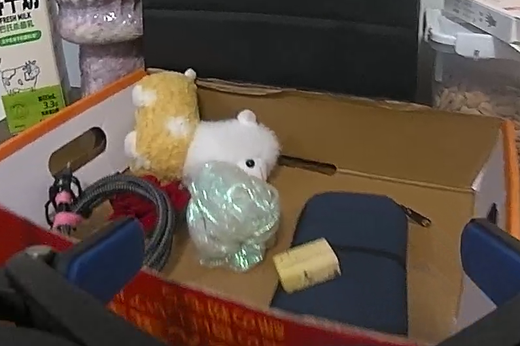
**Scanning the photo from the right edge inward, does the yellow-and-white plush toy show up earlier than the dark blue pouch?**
no

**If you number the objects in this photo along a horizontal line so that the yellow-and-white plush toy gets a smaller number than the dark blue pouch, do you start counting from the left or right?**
left

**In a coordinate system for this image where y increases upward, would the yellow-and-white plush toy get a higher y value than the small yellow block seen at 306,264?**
yes

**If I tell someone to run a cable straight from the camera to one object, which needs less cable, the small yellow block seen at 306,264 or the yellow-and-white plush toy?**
the small yellow block

